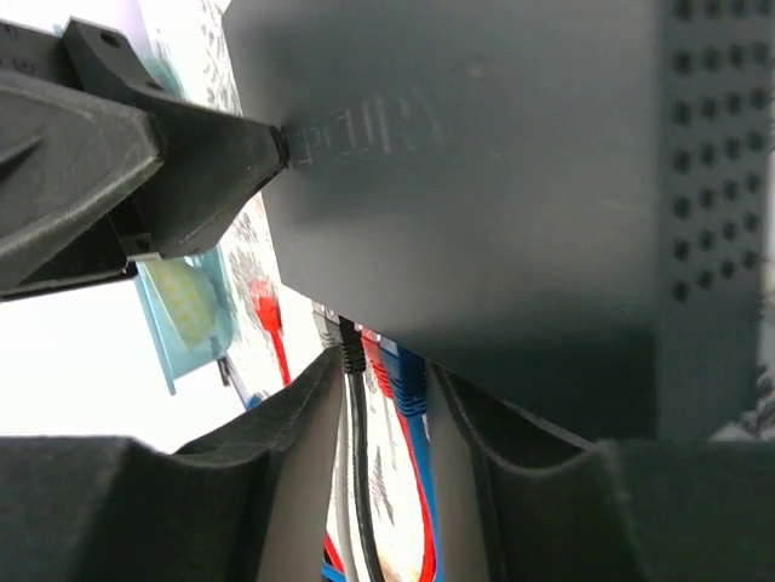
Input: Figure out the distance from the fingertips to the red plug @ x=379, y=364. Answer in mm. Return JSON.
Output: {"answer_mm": 8}
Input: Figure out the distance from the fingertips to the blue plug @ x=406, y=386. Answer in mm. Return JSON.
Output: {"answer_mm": 12}
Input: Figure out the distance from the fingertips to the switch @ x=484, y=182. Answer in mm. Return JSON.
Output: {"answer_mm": 87}
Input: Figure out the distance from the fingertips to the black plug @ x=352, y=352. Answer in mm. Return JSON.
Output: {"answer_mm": 20}
